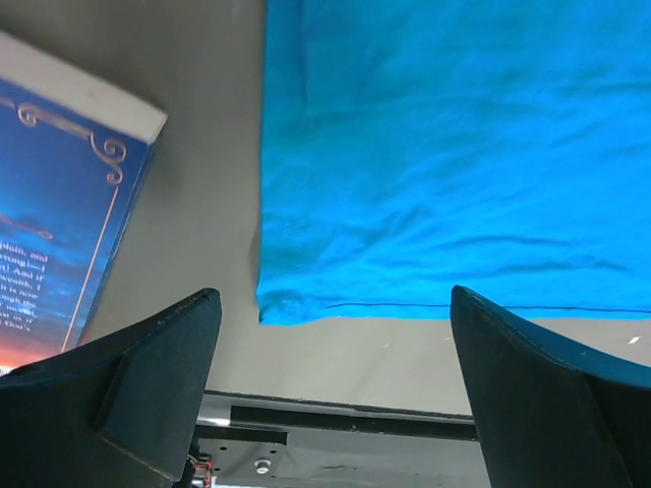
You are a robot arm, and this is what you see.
estimated depth of the spot at pixel [610, 200]	8 inches
real distance the spot at pixel [102, 103] to the spot at pixel [108, 313]	5 inches
extra camera distance the spot at pixel [108, 313] compared to the blue book at pixel [60, 202]	3 inches
